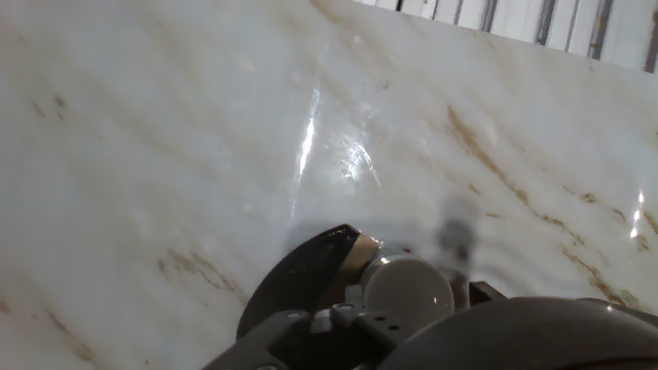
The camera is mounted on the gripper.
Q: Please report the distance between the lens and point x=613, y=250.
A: About 36.4 cm.
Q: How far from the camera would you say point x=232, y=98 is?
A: About 35.3 cm.
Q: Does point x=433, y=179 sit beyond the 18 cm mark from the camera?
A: Yep.
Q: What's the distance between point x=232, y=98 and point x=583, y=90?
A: About 27.2 cm.
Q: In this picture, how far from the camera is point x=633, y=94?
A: About 36.6 cm.
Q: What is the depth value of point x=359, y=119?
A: About 35.7 cm.
